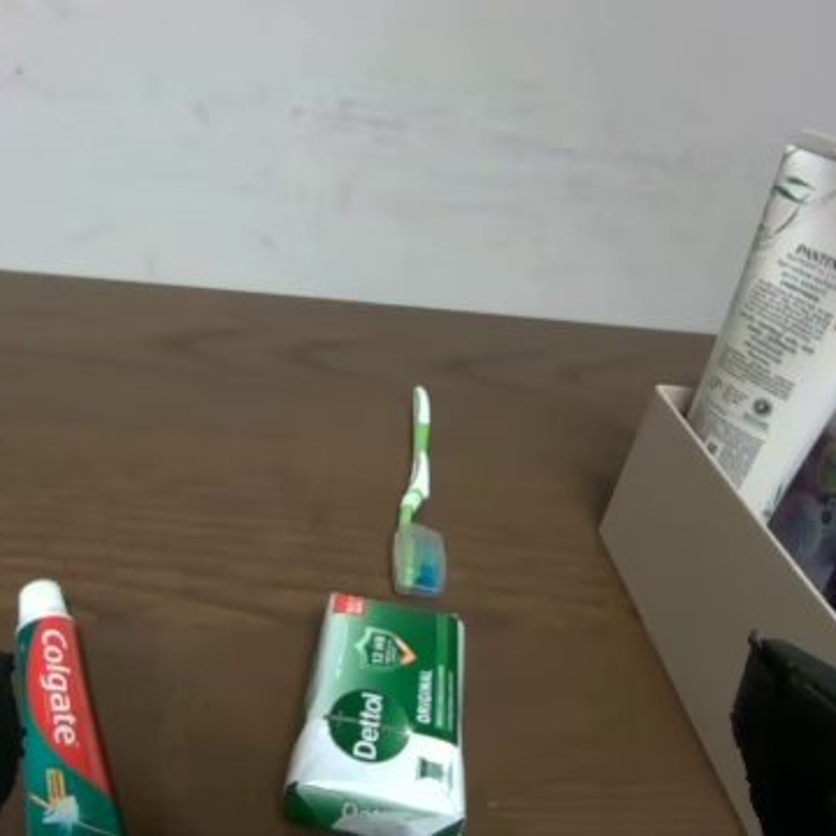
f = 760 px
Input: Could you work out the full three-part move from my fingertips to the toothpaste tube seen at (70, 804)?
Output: Left 89 millimeters, down 133 millimeters and forward 82 millimeters
